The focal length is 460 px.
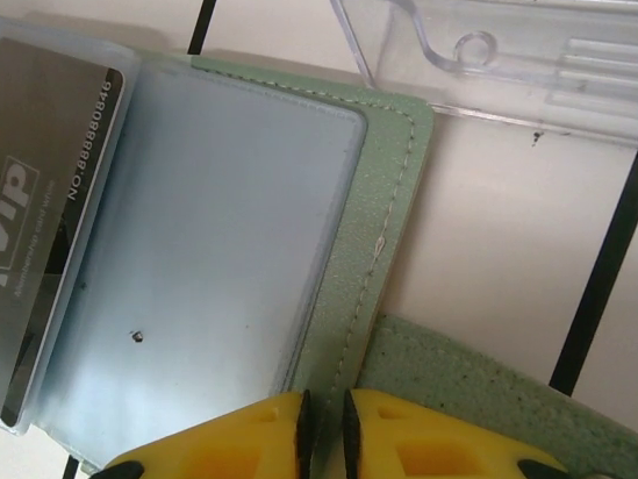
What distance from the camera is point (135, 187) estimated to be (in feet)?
0.350

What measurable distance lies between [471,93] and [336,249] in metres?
0.039

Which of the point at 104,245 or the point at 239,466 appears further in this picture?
the point at 104,245

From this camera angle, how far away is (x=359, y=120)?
0.091 m

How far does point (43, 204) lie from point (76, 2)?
0.062 metres

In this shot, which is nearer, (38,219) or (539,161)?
(539,161)

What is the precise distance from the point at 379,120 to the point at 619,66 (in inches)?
1.66

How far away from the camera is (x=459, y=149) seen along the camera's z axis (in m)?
0.088

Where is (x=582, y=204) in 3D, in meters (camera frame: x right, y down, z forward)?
(0.046, -0.006, 0.080)

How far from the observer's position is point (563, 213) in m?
0.081

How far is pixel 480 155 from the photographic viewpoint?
8.7 cm

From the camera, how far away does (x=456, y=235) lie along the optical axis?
8.8cm

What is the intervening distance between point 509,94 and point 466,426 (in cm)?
5.9

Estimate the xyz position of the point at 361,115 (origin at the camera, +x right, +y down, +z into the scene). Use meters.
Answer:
(0.008, -0.024, 0.091)

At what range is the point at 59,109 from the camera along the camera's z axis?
109 mm

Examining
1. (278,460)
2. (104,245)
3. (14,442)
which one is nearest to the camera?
(278,460)

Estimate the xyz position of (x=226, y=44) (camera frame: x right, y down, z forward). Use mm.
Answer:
(-22, -46, 109)

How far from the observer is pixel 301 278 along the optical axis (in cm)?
9.1

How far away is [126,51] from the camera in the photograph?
10.6 cm

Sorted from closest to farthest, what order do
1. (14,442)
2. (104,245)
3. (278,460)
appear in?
(278,460) → (104,245) → (14,442)

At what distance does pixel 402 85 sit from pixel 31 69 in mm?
93

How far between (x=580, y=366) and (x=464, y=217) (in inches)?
1.29

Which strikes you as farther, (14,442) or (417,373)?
(14,442)
